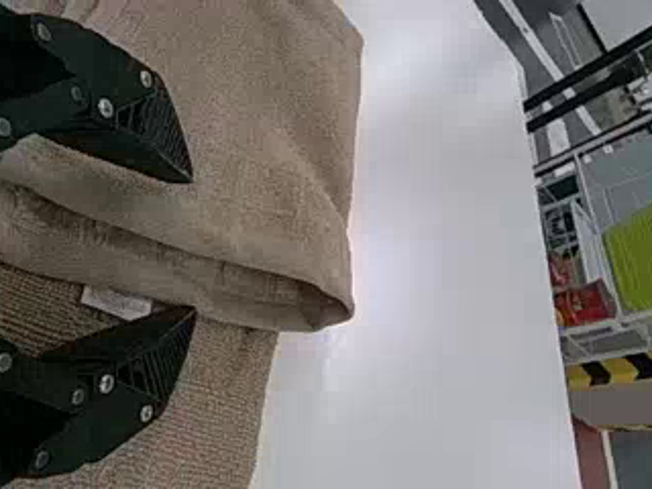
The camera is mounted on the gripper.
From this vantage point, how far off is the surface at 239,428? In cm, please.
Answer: 19.9 centimeters
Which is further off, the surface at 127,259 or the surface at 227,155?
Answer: the surface at 227,155
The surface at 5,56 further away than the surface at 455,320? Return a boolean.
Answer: false
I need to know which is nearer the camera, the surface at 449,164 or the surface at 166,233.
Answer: the surface at 166,233
